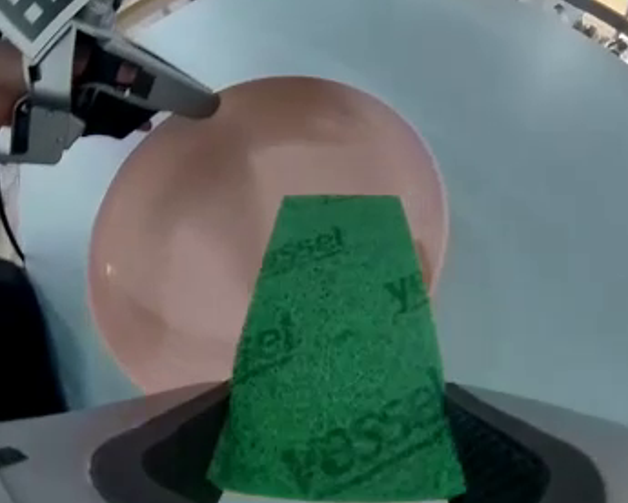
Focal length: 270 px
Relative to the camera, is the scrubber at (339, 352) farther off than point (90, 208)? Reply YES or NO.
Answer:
NO
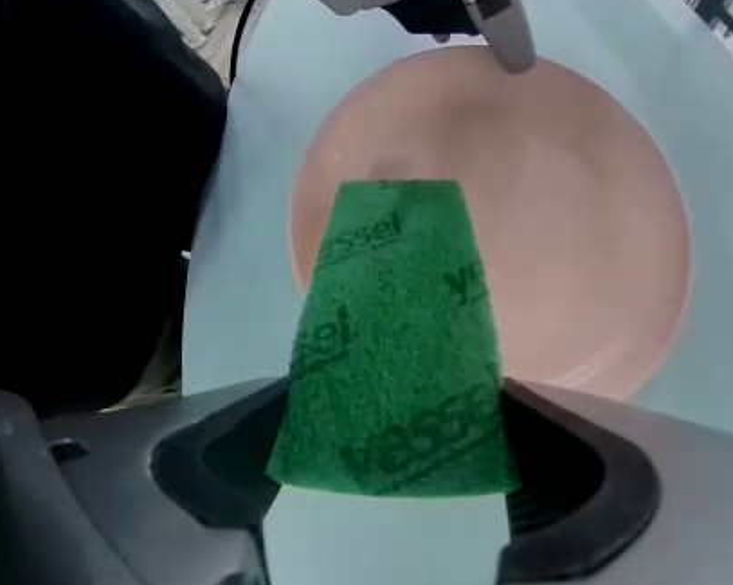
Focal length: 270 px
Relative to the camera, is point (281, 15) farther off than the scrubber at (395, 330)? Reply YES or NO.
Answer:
YES
